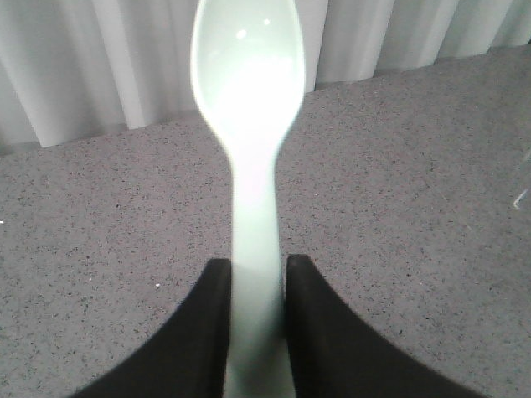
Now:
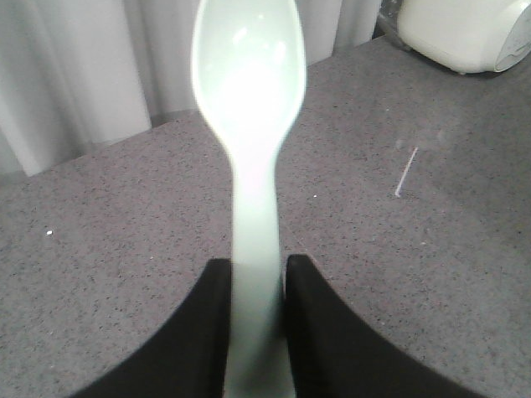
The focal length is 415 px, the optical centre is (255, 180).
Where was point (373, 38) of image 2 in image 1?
[530, 43]
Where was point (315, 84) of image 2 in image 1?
[470, 75]
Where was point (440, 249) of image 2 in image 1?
out of view
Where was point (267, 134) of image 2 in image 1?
moved
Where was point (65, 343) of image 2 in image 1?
hidden
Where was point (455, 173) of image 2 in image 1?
out of view
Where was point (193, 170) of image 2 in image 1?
[350, 131]
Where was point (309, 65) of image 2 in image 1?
[464, 58]
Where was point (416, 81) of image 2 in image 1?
out of view
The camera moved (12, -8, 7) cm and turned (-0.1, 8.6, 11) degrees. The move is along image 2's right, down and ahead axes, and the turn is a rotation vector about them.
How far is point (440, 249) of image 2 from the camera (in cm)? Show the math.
Match in image 1: out of view, so can't triangulate
Estimated depth ≈ 49.9 cm
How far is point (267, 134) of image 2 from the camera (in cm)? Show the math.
Match in image 1: it moved, so can't triangulate
Estimated depth ≈ 14.1 cm
